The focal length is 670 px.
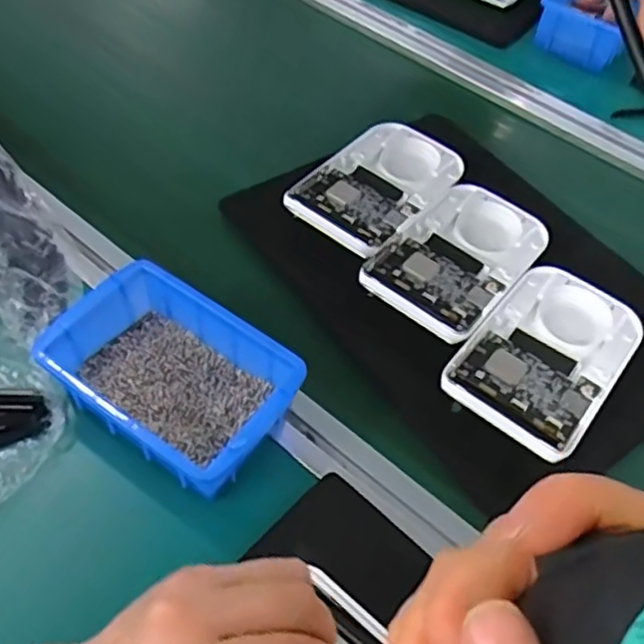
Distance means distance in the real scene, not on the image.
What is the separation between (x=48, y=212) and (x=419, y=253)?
0.287m

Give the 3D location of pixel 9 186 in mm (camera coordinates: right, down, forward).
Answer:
(-238, -103, 513)

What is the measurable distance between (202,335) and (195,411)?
0.060m

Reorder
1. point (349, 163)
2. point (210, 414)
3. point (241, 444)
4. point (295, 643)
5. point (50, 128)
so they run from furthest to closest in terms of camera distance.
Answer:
point (50, 128) → point (349, 163) → point (210, 414) → point (241, 444) → point (295, 643)

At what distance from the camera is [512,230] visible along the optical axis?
21.50 inches

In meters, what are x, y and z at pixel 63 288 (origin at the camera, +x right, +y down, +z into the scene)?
(-0.185, -0.024, 0.480)

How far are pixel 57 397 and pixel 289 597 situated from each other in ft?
0.793

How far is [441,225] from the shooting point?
549 millimetres

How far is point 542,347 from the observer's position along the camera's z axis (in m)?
0.487

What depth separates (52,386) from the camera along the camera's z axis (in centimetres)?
43.5

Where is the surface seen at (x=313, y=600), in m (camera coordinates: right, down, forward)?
(-0.003, 0.109, 0.263)

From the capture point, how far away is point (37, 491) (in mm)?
406

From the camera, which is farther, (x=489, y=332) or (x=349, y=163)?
(x=349, y=163)

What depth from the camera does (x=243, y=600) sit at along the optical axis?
0.254 meters

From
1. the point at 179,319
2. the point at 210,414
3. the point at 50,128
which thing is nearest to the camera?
the point at 210,414

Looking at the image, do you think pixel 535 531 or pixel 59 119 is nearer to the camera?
pixel 535 531

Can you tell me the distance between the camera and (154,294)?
1.524ft

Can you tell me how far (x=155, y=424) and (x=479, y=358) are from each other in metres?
0.224

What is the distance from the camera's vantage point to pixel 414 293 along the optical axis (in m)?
0.503

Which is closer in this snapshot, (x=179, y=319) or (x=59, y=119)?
(x=179, y=319)

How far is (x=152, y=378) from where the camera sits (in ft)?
1.428

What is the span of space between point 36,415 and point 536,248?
1.271ft

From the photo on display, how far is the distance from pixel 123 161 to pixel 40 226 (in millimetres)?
340
